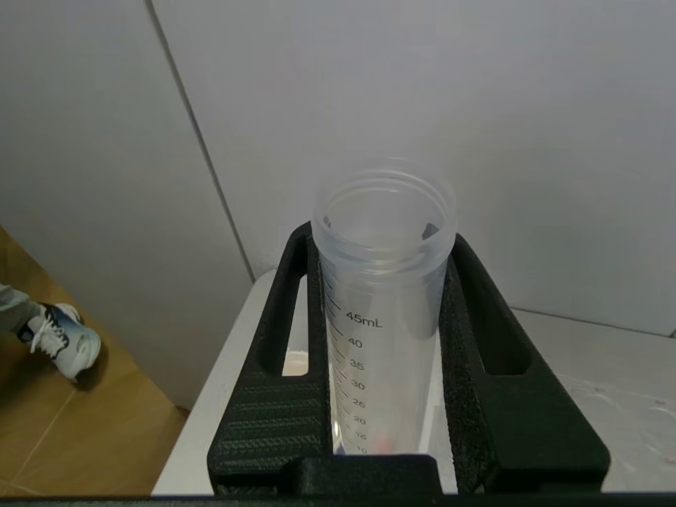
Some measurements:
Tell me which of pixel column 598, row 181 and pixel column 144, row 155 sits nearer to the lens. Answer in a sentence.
Pixel column 598, row 181 sits closer.
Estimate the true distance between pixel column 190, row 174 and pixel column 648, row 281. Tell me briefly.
Around 404 millimetres, point to point.
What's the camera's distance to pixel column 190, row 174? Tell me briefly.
Estimated at 428 millimetres.
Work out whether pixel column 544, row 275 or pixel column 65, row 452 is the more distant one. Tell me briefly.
Probably pixel column 65, row 452.
